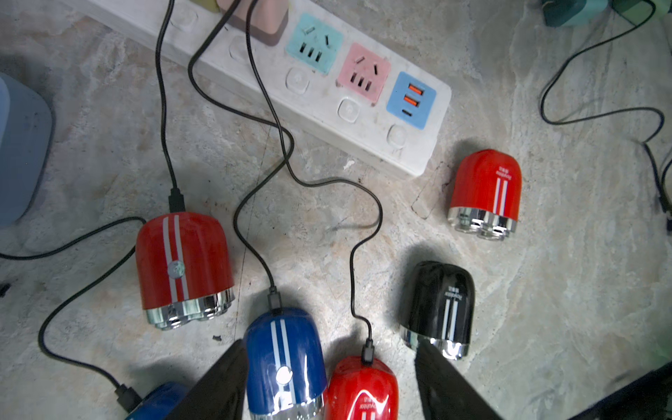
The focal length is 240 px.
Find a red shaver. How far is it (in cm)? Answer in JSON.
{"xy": [488, 180], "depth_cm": 19.4}
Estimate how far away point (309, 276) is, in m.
0.19
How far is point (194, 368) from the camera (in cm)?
17.7
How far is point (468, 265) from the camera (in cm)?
22.1
